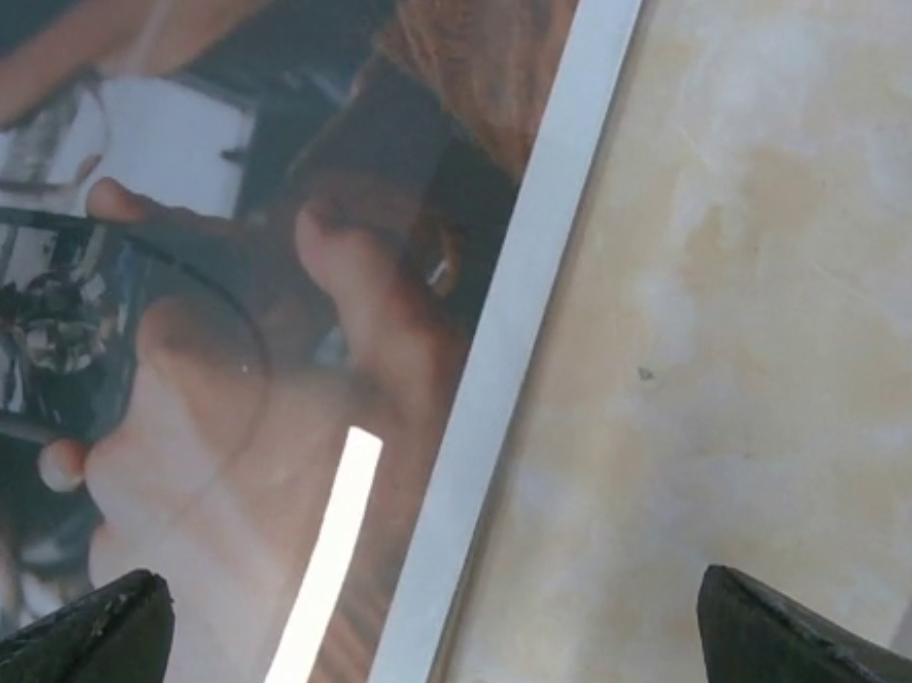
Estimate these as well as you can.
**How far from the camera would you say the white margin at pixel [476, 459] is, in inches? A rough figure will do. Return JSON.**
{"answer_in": 9}

